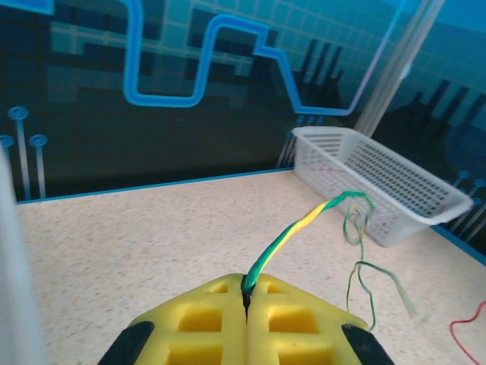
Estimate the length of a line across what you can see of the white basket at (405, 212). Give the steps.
Physical size ~ 30.9 cm
Opposite edges: (296, 144), (432, 224)
Size in the image = sqrt((432 - 296)**2 + (224 - 144)**2) = 158 px
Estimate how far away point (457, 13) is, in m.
0.667
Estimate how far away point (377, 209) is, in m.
0.547
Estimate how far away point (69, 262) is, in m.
0.355
